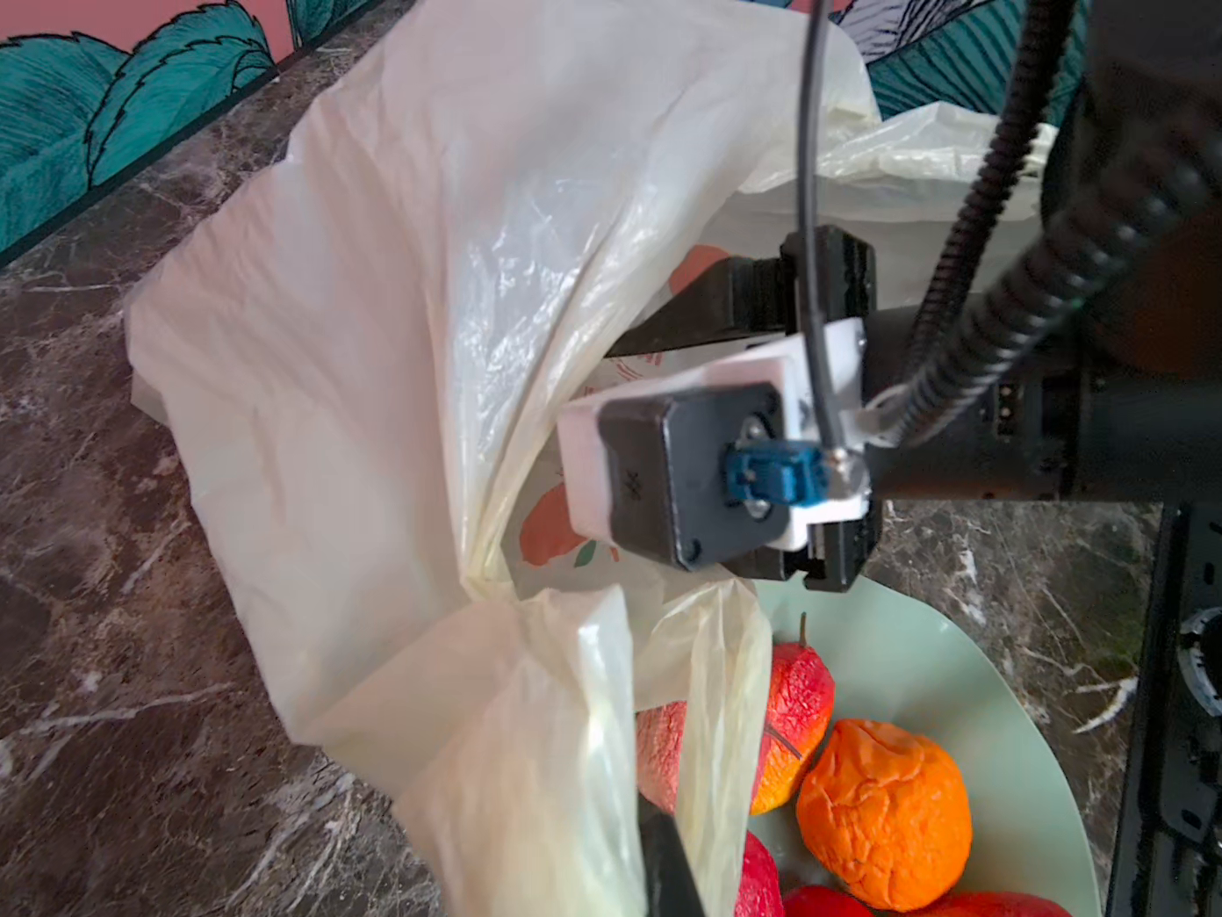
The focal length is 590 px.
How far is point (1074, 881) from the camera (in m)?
0.238
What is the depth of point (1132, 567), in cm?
37.3
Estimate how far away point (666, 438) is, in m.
0.098
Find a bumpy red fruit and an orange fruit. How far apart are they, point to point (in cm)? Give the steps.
Bumpy red fruit: pixel (760, 913), depth ≈ 22.5 cm
Orange fruit: pixel (883, 799), depth ≈ 23.6 cm
Gap across the image ≈ 6.2 cm
Depth gap = 23.6 - 22.5 = 1.1 cm
Distance = √(gap across the image² + depth gap²) = √(6.2² + 1.1²) = 6.3 cm
